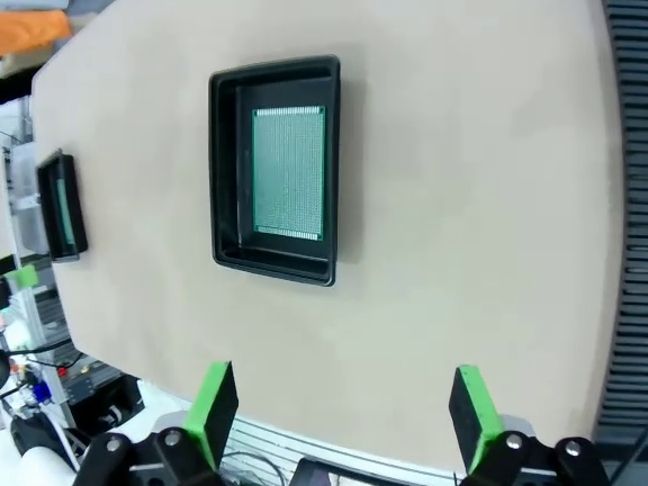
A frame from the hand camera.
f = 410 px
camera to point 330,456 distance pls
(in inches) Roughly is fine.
Approx. 24 inches.
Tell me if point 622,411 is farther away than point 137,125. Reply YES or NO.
NO.
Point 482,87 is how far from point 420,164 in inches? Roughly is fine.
Approx. 3 inches.
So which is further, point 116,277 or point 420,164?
Point 116,277.
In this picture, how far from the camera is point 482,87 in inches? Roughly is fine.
Approx. 11 inches.
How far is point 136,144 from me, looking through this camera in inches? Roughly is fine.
Approx. 19 inches.
